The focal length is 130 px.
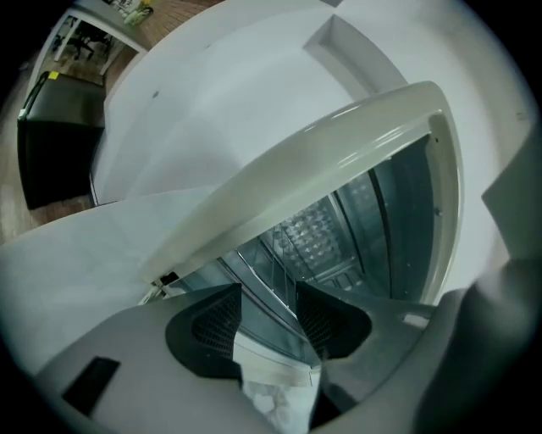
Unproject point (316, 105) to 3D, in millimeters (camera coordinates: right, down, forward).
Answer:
(170, -414, 366)

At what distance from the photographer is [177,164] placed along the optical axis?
43.9cm

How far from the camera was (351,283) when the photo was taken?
0.941ft

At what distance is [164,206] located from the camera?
14.8cm

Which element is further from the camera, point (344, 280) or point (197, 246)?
point (344, 280)

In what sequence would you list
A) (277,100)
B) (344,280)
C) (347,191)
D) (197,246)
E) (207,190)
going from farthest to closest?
(277,100)
(344,280)
(207,190)
(347,191)
(197,246)

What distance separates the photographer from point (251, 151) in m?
0.42

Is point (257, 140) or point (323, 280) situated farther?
point (257, 140)

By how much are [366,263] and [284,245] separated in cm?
22.3

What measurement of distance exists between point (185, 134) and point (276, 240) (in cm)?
55.1

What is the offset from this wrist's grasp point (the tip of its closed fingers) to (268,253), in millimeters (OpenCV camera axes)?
(-13, 33, 190)

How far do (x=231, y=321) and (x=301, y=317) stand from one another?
5.2cm

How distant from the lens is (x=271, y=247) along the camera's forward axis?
31.6cm

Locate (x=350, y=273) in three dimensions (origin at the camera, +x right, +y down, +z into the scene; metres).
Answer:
(0.228, 0.159, 0.314)

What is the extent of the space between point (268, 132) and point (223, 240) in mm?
469

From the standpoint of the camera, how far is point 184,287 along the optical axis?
94 mm

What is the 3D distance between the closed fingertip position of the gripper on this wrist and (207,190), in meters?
0.24

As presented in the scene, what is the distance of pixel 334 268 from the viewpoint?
34.8cm

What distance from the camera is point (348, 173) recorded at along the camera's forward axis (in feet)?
0.15

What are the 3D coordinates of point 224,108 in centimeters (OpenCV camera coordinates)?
(-17.5, -42.3, 39.1)

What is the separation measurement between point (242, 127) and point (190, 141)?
0.737 feet

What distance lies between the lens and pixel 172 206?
160 millimetres

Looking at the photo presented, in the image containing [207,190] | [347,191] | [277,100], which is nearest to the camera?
[347,191]

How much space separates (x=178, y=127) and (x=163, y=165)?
0.18 metres

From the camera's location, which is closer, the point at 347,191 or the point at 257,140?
the point at 347,191

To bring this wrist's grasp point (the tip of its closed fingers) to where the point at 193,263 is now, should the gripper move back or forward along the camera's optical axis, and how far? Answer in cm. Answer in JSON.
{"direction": "back", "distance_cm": 4.5}

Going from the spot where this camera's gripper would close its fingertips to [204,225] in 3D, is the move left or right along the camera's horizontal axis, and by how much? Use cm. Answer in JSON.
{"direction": "left", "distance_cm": 3.7}
